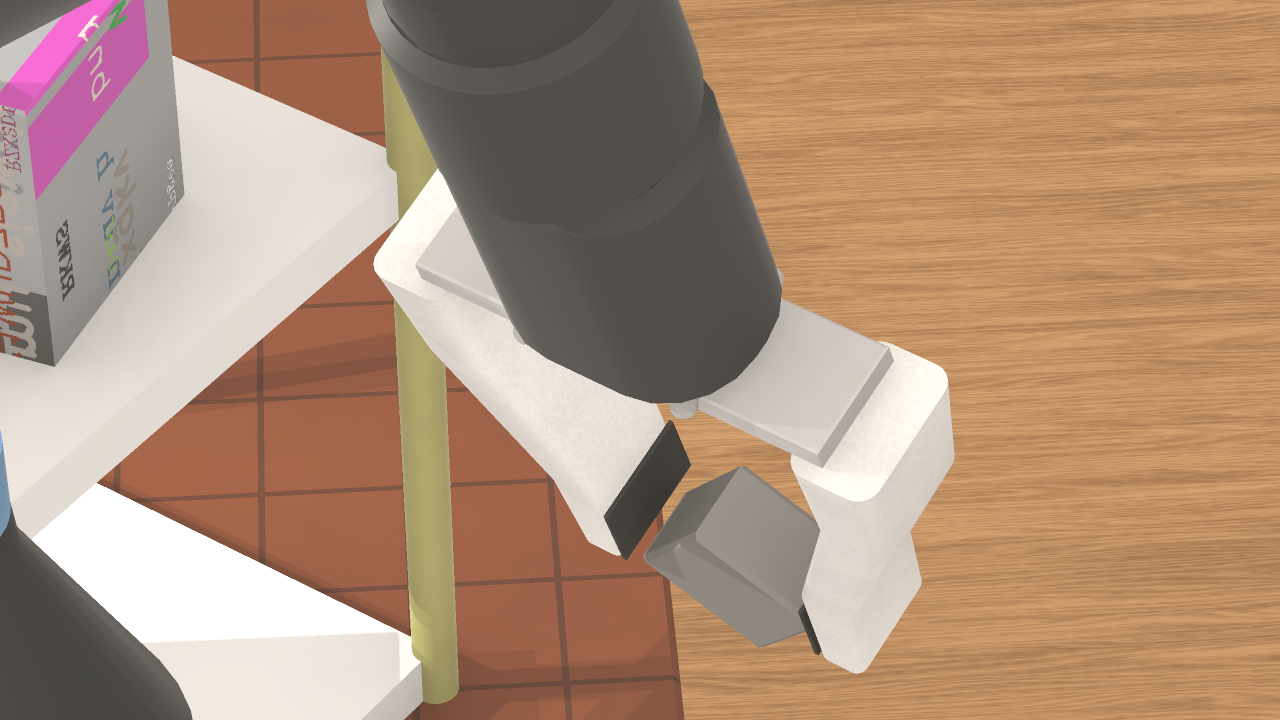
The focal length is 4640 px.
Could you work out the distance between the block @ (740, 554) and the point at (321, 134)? Around 255 millimeters, point to point.
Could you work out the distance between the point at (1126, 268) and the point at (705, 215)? Around 2031 millimeters, point to point.
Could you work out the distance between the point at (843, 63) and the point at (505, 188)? Around 2198 millimeters, point to point.
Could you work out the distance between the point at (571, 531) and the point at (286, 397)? Around 98 millimeters, point to point.
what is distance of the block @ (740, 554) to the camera It's about 887 millimeters away.
